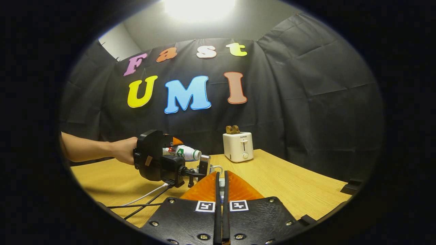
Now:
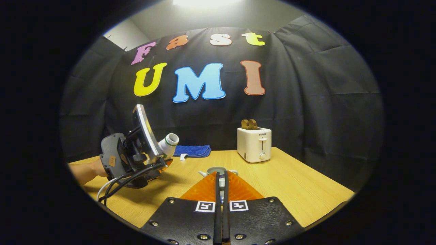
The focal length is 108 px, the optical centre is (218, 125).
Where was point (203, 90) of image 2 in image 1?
[191, 101]
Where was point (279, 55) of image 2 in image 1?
[260, 64]
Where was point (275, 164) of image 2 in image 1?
[258, 162]
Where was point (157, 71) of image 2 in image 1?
[149, 84]
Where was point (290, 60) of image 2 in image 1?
[270, 68]
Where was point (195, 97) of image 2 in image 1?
[184, 108]
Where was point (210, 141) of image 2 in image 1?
[200, 146]
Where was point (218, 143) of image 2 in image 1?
[207, 148]
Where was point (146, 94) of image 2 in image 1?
[139, 105]
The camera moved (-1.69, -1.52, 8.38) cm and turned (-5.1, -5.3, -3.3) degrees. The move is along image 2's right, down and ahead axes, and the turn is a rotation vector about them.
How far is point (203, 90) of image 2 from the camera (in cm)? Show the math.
In image 1: (191, 101)
Lens distortion: too large to triangulate
Depth by eye ≈ 68.0 cm
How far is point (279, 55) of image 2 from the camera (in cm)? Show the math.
In image 1: (260, 64)
Lens distortion: too large to triangulate
Depth by eye ≈ 60.8 cm
